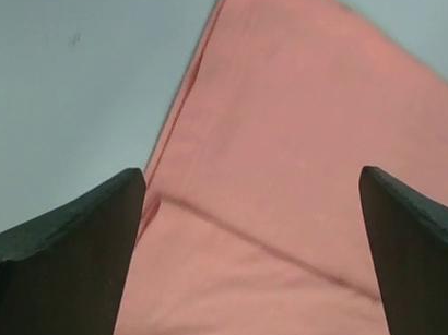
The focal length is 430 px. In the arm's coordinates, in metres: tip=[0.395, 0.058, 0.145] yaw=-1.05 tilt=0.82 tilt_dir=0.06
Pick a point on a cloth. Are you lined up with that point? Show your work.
Cloth: at (252, 287)
Going straight down, the gripper lands at: (161, 125)
Offset right in the image ≈ 0.065 m
Offset up in the image ≈ -0.130 m
Image right, in the arm's axes = (cos(yaw), sin(yaw)) = (cos(-1.05), sin(-1.05)) = (0.498, -0.867)
Image up, in the arm's axes = (-sin(yaw), cos(yaw)) = (0.867, 0.498)
Move = offset right × image right + offset up × image up = 0.065 × (0.498, -0.867) + (-0.130) × (0.867, 0.498) = (-0.080, -0.121) m
Target = tip + move = (0.395, 0.058) + (-0.080, -0.121) = (0.315, -0.063) m
Length of the move = √((-0.080)² + (-0.121)²) = 0.145 m
Lined up (within 0.02 m)? 0.145 ≥ 0.02, so no
